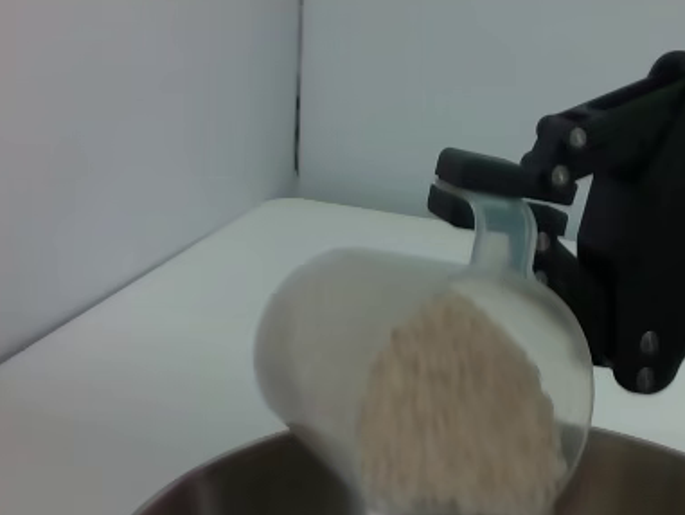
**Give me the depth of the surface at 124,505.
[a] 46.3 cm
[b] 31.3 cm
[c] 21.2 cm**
a

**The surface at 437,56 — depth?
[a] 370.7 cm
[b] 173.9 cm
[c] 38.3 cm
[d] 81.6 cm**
d

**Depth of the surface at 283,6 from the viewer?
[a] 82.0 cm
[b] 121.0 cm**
a

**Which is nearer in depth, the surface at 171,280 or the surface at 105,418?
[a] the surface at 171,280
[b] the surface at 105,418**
b

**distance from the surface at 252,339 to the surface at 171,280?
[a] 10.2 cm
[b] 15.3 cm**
a

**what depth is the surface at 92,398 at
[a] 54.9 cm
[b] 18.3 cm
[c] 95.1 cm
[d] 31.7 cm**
a

